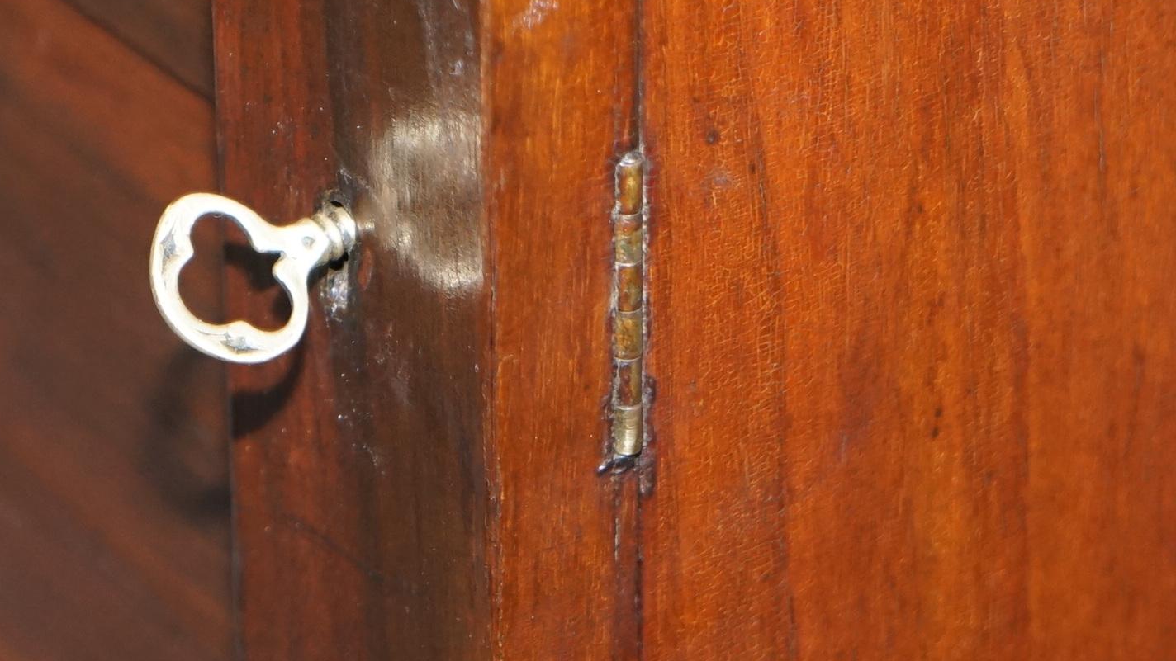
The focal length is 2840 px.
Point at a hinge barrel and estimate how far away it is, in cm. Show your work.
Location: (627, 310)
Endpoints: (627, 460), (629, 151)
Size in the image = √((629 − 627)² + (460 − 151)²) = 309 px
Real size ≈ 5.0 cm
Depth = focal length × real size ÷ size in the image = 2840 × 5.0 ÷ 309 = 46.0 cm
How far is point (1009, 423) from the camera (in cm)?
52.4
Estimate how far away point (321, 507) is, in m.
0.492
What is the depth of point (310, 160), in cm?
47.3
